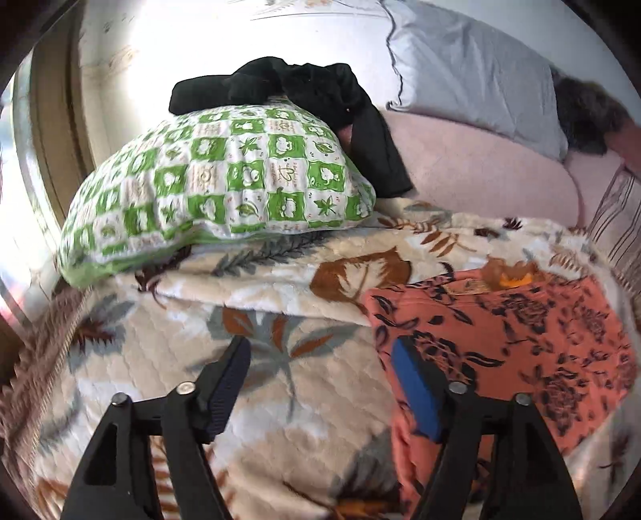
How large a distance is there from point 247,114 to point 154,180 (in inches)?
6.21

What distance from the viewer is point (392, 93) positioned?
1.504 ft

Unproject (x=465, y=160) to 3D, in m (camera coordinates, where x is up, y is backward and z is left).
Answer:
(0.231, -0.392, -0.293)

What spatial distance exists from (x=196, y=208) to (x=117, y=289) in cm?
19.5

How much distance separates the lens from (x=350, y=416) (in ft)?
0.602

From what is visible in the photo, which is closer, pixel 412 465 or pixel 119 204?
pixel 412 465

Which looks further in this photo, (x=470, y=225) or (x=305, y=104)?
(x=470, y=225)

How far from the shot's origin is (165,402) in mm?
62

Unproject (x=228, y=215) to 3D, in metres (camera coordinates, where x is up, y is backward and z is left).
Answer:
(0.071, -0.275, 0.110)

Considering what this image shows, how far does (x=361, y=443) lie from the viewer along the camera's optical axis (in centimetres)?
16.5

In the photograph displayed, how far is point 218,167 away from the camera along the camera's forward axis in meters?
0.251

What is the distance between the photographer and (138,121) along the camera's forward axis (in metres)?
0.541

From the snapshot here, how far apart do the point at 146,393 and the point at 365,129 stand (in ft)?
1.679

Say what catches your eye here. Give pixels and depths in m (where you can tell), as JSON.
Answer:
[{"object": "black garment", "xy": [305, 96], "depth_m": 0.354}, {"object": "grey pillow", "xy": [473, 76]}, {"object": "green checked pillow", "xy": [224, 188], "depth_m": 0.257}, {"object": "leaf-patterned blanket", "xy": [281, 320], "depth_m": 0.260}]

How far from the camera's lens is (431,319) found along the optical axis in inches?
8.80

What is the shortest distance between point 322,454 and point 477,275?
29.7 cm

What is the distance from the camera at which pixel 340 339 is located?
244 mm

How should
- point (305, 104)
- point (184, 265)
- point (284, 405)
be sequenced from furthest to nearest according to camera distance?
point (305, 104) → point (184, 265) → point (284, 405)
